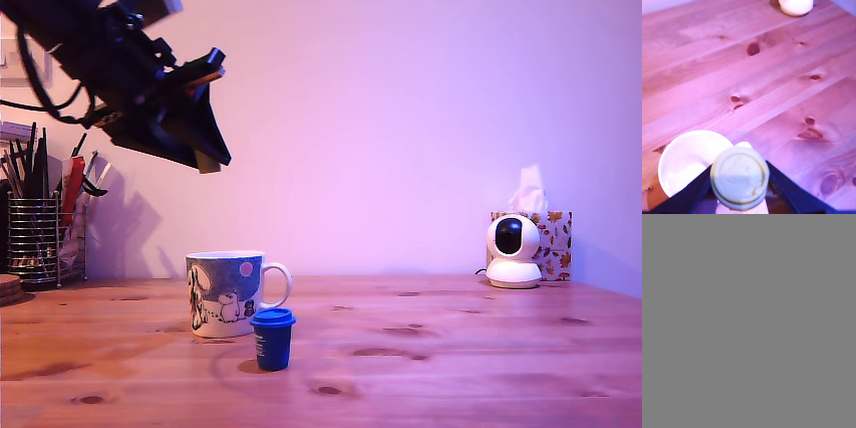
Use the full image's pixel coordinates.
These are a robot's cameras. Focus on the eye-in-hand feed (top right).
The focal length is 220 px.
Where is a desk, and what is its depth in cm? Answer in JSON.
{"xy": [778, 87], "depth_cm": 40.3}
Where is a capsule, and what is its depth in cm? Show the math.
Location: (739, 177)
Edge pixels: (718, 156), (762, 201)
Span in pixels = sqrt((762 - 718)**2 + (201 - 156)**2) = 63 px
Actual span ~ 3.0 cm
Distance = focal length * actual span / span in pixels = 220 * 3.0 / 63 = 10.5 cm
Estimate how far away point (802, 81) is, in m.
0.417
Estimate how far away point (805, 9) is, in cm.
52.3
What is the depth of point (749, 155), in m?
0.113
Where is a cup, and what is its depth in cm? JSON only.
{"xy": [690, 158], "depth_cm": 28.6}
